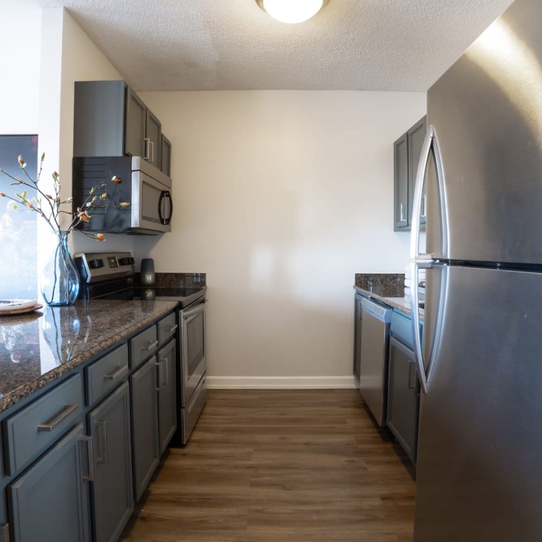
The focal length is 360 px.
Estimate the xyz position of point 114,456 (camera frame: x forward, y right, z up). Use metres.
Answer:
(1.34, -0.59, -0.70)

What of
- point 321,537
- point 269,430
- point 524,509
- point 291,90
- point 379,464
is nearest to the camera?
point 524,509

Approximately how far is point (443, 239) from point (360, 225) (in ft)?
7.16

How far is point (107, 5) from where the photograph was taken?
203 centimetres

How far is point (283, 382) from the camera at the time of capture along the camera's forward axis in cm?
319

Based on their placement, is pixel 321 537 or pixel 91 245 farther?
pixel 91 245

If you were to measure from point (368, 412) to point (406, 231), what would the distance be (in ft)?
4.97

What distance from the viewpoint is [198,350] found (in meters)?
2.65

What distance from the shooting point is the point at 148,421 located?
1.71 metres

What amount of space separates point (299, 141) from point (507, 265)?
260 cm

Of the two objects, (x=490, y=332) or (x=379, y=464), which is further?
(x=379, y=464)

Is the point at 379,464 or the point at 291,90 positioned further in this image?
the point at 291,90

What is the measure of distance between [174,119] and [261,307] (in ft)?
5.96

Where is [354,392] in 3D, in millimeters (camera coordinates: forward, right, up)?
(3105, 730, -1056)

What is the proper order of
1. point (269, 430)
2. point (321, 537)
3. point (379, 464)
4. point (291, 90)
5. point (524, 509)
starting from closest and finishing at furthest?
point (524, 509), point (321, 537), point (379, 464), point (269, 430), point (291, 90)

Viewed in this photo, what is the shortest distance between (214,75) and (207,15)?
72cm

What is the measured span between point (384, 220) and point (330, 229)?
0.48 metres

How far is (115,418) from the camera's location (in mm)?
1354

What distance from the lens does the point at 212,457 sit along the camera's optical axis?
211 centimetres

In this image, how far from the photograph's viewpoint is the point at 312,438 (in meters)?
2.33

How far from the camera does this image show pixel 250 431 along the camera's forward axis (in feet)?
7.91

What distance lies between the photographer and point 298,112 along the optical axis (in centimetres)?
311

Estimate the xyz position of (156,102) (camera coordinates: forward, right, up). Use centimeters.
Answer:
(313, -101, 148)
